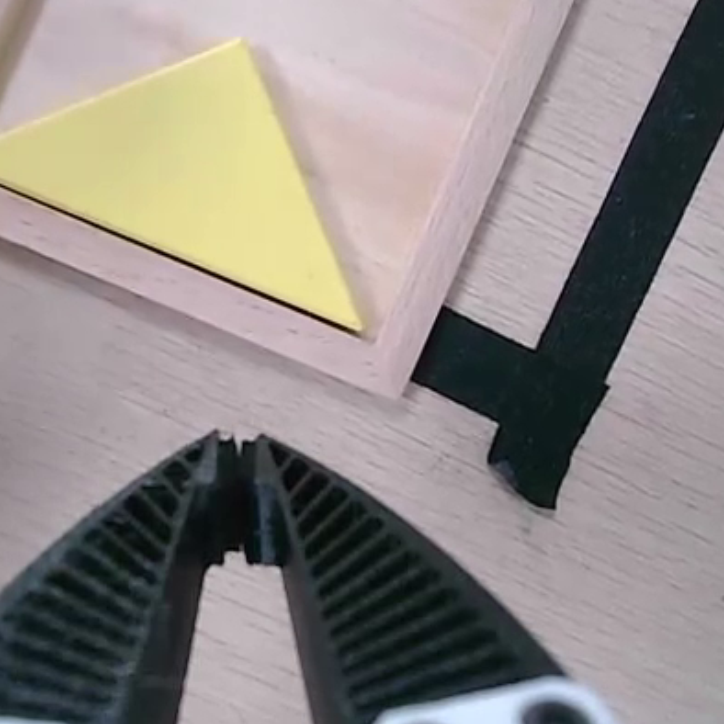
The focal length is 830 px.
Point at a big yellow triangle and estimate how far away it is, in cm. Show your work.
Position in the image: (175, 168)
Edges: (153, 248), (241, 38)
Size in pixels = √((241 - 153)² + (248 - 38)²) = 228 px
True size ≈ 4.9 cm
Distance = focal length × true size / size in pixels = 830 × 4.9 / 228 = 17.8 cm
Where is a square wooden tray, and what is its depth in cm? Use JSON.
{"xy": [491, 160], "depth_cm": 18.6}
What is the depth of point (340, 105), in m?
0.189
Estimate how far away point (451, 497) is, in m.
0.196
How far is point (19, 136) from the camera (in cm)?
17.7
